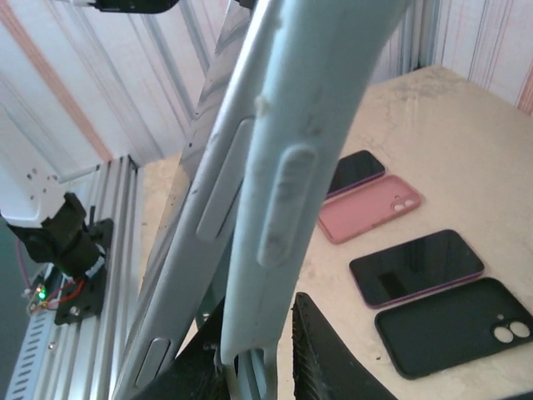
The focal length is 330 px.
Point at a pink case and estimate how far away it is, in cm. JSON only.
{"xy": [371, 208], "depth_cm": 48.8}
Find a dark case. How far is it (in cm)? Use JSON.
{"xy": [454, 325], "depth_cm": 35.1}
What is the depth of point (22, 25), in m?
0.576
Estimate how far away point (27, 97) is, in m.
0.655
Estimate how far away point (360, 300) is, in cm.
39.9
